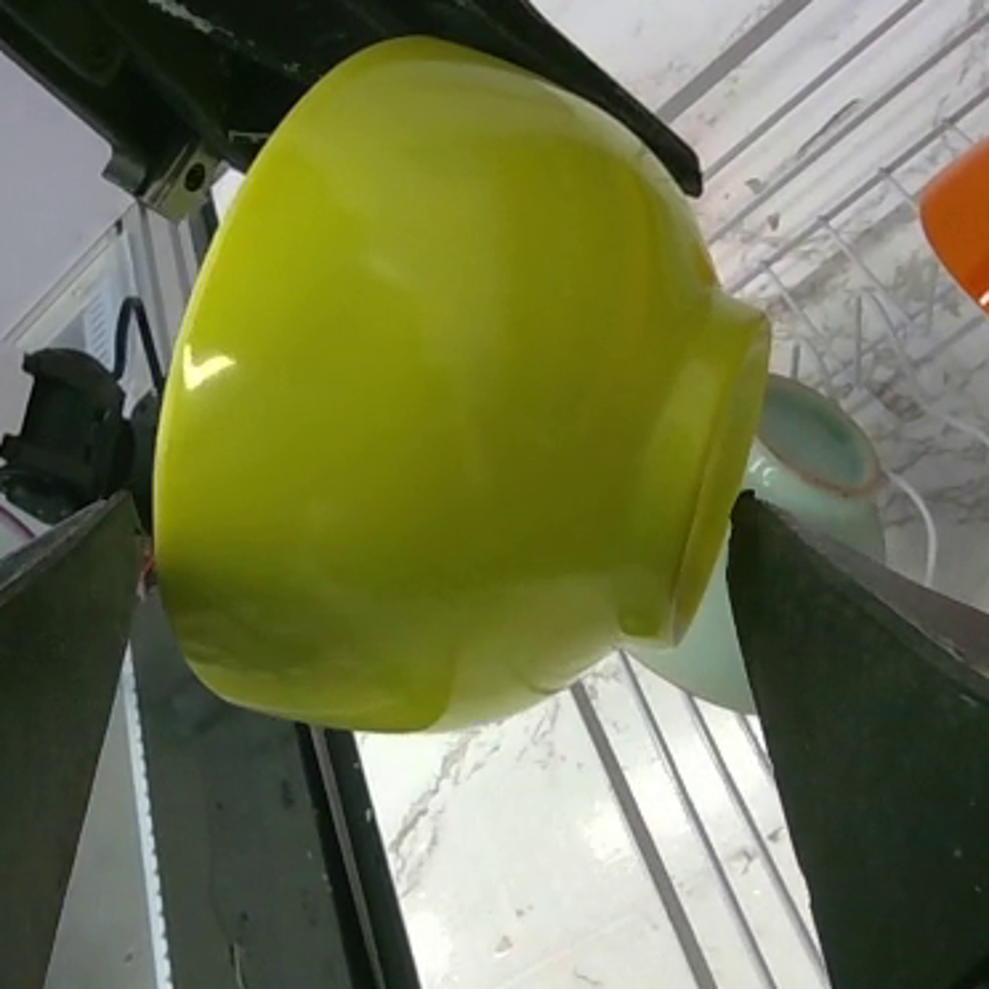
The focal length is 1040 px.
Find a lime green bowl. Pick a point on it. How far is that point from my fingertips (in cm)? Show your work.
Where the fingertips would meet: pixel (431, 528), depth ≈ 14.9 cm
Lime green bowl: pixel (463, 394), depth ≈ 12.6 cm
Forward = object depth - fingertip depth = 12.6 - 14.9 = -2.3 cm
Right of the fingertips ≈ 0.4 cm
Down from the fingertips ≈ -1.9 cm
Straight-line distance = √(forward² + right² + down²) = √((-2.3)² + 0.4² + (-1.9)²) = 3.0 cm
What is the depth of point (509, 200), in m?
0.130
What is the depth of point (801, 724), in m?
0.120
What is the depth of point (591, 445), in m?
0.133
